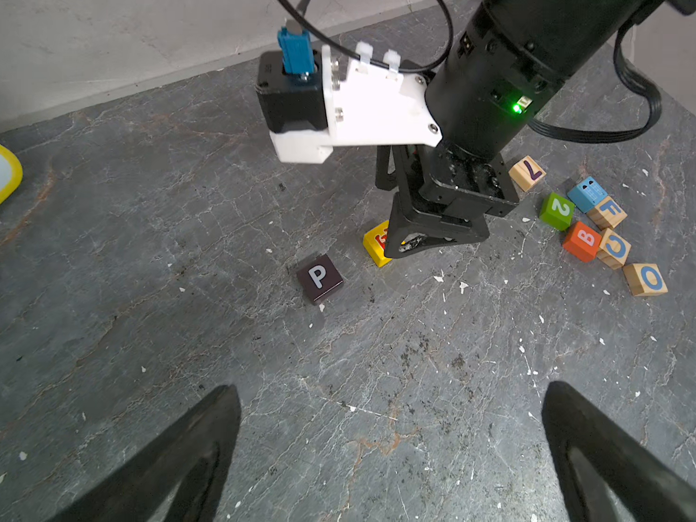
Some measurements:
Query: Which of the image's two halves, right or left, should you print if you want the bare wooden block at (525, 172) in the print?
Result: Right
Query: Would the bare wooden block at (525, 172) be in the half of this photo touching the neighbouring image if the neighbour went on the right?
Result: Yes
